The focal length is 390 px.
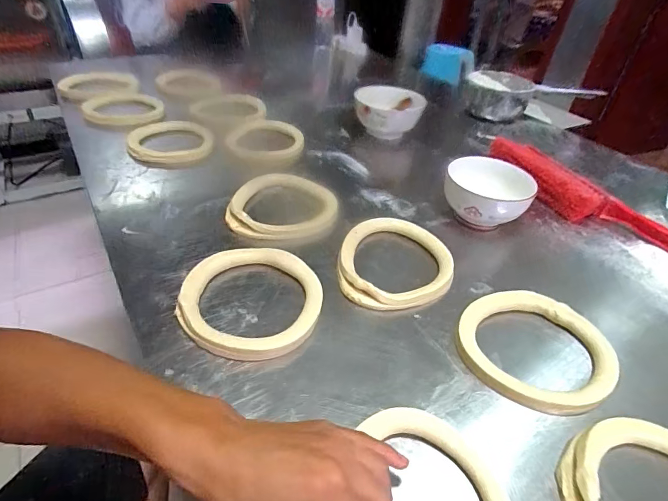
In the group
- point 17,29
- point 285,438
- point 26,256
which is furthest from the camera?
point 26,256

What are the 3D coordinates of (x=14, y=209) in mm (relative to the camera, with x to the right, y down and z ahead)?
(-1633, -208, 1994)

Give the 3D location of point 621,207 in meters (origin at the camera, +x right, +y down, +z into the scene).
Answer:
(0.474, -0.070, 0.643)

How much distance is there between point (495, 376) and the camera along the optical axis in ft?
1.35

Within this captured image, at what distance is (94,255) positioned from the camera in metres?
1.85

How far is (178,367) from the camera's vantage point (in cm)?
39.1

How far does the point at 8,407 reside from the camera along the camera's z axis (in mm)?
283

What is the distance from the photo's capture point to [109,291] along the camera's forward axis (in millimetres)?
1774

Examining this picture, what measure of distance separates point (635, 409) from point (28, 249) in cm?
228.2

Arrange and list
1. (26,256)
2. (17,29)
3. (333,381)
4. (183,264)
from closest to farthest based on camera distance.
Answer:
(333,381), (183,264), (17,29), (26,256)

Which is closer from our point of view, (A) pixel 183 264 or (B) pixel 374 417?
(B) pixel 374 417

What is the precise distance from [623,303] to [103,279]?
189.9 cm

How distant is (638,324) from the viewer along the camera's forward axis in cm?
49.3

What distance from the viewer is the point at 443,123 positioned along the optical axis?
1075 millimetres

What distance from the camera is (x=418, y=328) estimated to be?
45.8 centimetres

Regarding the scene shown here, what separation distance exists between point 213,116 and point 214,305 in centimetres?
65.1

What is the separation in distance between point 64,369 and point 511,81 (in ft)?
3.85

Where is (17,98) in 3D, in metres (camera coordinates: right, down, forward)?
(-1.552, -0.748, 1.916)

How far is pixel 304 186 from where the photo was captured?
0.65m

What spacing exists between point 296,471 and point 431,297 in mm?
302

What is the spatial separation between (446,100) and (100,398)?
3.568 feet

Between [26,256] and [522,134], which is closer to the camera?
[522,134]

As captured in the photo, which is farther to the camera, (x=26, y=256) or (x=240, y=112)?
(x=26, y=256)
